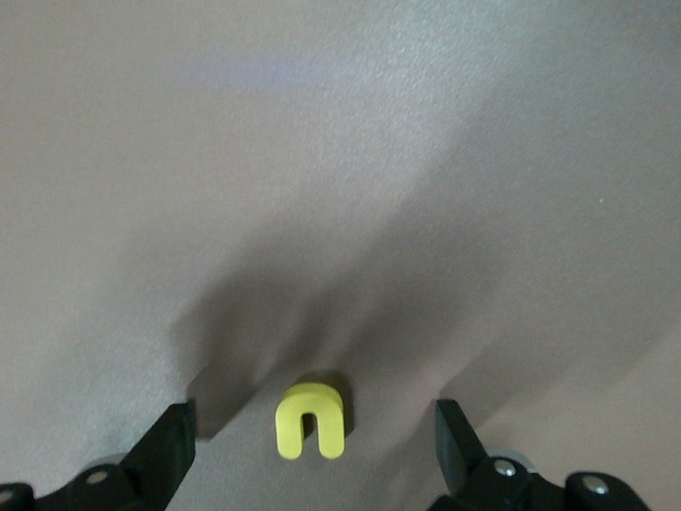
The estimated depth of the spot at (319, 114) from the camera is 13.4 cm.
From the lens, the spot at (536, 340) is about 14.2 cm away.
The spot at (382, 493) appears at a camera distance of 15.1 cm.
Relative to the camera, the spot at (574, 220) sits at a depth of 13.6 cm.
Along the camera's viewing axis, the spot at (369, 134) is 13.4 cm out.
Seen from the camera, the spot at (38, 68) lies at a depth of 13.4 cm.
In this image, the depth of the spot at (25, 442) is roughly 15.2 cm.
